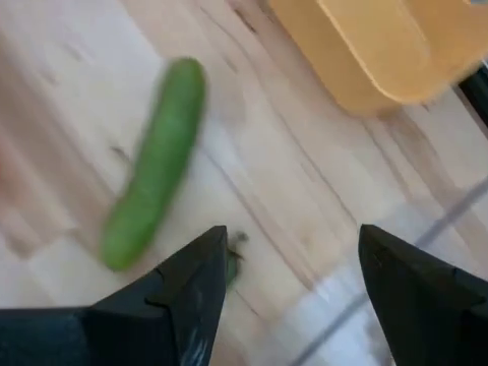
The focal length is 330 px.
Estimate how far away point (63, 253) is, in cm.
24.4
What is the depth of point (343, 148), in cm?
29.8
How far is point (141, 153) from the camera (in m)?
0.23
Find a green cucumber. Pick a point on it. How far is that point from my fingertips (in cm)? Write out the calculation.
Where the fingertips would meet: at (296, 241), depth ~ 10.9 cm
Green cucumber: at (140, 207), depth ~ 22.1 cm
Ahead = object depth - fingertip depth = 22.1 - 10.9 = 11.2 cm
Right of the fingertips ~ -9.4 cm
Down from the fingertips ~ -0.4 cm
Total distance = sqrt(ahead**2 + right**2 + down**2) = sqrt(11.2**2 + (-9.4)**2 + (-0.4)**2) = 14.6 cm
